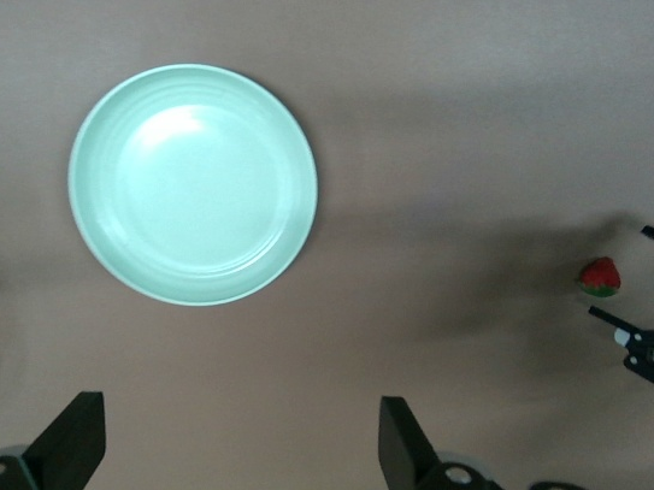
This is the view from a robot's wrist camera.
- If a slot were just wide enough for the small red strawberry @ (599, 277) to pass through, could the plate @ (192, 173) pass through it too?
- no
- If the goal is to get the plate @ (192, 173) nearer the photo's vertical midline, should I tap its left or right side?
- left
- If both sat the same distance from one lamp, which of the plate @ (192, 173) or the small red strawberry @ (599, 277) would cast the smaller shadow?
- the small red strawberry
